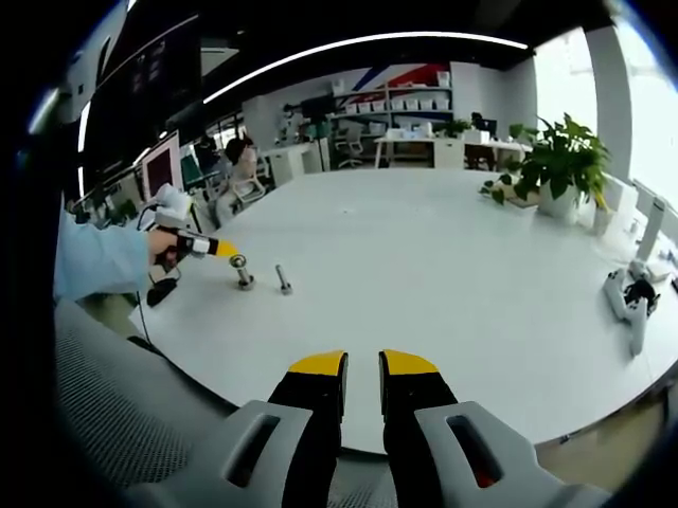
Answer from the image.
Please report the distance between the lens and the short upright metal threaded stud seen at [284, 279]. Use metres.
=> 0.391 metres
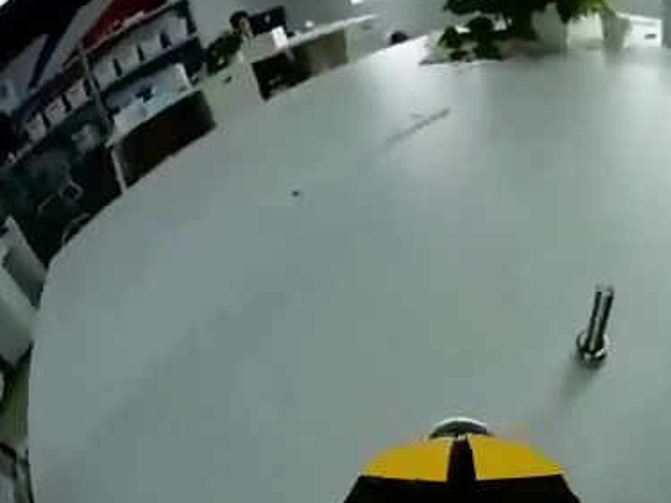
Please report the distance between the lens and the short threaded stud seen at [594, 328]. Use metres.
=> 0.156 metres
